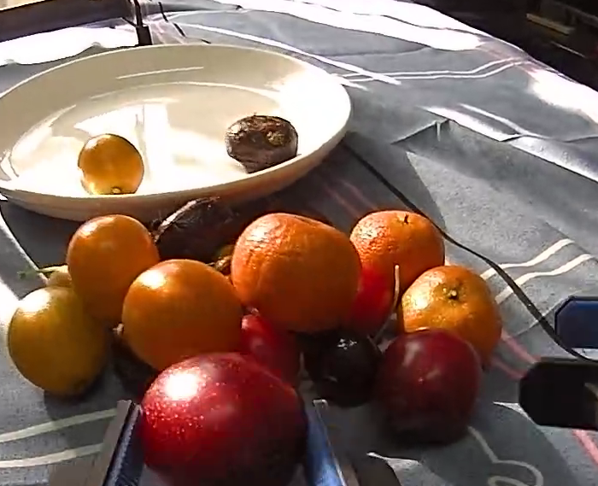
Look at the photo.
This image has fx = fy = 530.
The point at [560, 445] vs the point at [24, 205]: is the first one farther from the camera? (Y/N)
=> N
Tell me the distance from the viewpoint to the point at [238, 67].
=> 421 millimetres
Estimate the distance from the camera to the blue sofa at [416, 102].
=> I don't see any blue sofa in this image.
